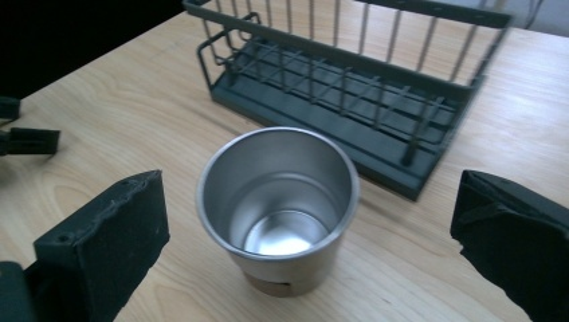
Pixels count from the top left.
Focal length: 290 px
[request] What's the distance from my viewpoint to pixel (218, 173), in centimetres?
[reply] 16.3 cm.
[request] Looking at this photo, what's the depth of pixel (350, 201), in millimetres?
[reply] 132 mm.
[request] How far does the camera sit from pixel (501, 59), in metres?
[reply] 0.323 m.
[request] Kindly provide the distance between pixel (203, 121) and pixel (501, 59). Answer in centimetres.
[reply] 33.4 cm.
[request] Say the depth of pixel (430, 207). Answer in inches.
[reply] 8.5 in.
